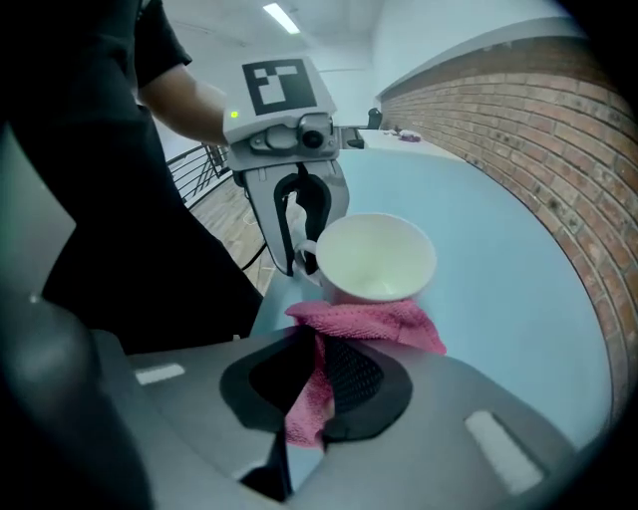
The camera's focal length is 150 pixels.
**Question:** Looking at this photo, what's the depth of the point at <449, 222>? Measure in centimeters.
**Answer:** ~23.9 cm

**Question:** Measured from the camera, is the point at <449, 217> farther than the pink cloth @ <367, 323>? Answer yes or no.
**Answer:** yes

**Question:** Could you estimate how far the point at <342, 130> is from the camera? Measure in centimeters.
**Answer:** ~286.7 cm

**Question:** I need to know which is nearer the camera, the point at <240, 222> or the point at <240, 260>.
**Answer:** the point at <240, 260>

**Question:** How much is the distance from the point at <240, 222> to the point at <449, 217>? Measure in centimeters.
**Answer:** ~191.1 cm

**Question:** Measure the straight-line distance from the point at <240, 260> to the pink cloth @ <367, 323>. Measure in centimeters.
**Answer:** ~140.0 cm

